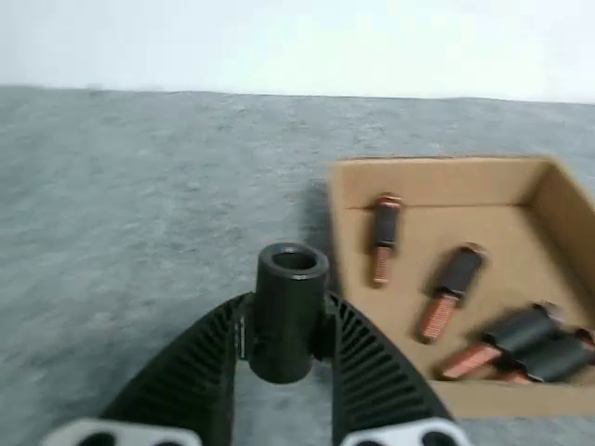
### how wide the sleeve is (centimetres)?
2.1 centimeters

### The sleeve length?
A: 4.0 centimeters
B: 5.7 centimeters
A

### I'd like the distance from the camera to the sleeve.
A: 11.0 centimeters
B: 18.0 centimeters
A

